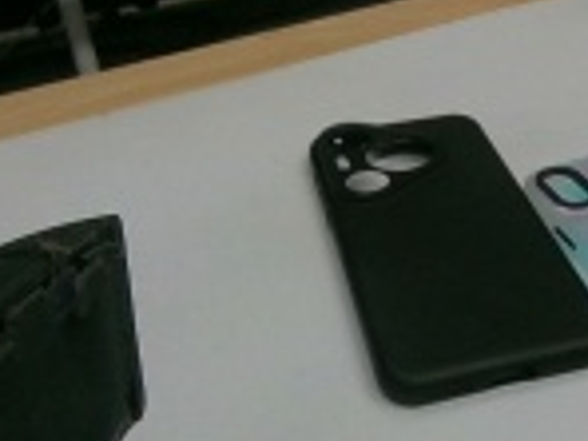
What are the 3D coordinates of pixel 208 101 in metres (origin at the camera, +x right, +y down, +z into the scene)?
(-0.040, -0.060, 0.451)

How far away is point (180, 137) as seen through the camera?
42.2cm

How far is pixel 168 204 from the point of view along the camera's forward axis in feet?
1.232

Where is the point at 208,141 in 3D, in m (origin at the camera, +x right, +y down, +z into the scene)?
(-0.037, -0.037, 0.417)

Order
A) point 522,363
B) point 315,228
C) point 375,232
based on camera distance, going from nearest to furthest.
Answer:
point 522,363, point 375,232, point 315,228

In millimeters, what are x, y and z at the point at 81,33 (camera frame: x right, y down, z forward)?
(-391, -356, 1765)

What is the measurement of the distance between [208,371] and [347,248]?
66mm

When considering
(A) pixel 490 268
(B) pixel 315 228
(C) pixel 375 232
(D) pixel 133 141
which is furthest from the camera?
(D) pixel 133 141

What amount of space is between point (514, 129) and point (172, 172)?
155 mm

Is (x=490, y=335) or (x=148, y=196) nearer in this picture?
(x=490, y=335)

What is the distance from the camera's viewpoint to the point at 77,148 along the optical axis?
1.386ft

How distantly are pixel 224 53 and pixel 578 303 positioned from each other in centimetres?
33.0

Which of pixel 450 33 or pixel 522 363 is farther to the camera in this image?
pixel 450 33

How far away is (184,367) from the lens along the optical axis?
0.292 metres

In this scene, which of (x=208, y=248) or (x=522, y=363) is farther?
(x=208, y=248)

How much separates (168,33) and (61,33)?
0.277 m

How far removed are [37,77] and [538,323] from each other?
1819mm

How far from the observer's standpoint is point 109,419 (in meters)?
0.088

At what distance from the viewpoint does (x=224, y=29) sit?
2.151m

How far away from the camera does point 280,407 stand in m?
0.271

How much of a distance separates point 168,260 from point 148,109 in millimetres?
130

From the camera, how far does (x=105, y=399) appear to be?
87 millimetres

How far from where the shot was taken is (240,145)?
411mm
